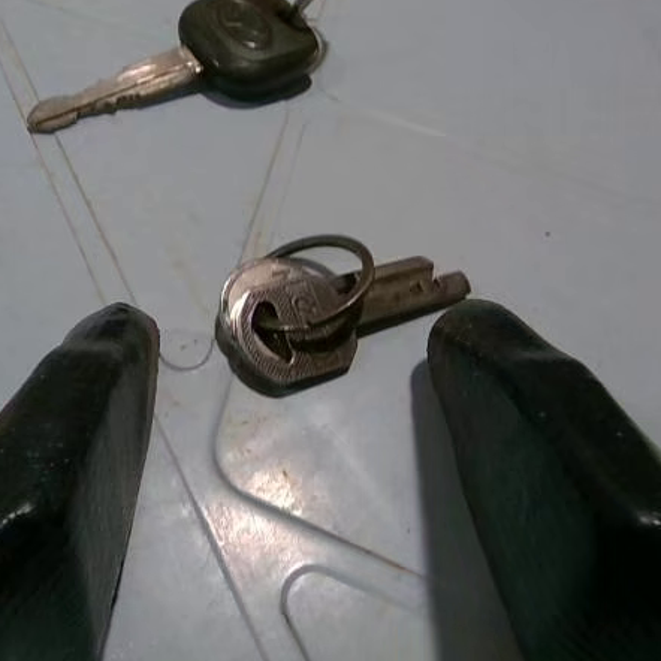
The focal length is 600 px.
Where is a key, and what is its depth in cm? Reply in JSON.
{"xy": [248, 45], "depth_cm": 14.5}
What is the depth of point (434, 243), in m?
0.126
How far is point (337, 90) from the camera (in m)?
0.156
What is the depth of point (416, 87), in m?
0.160
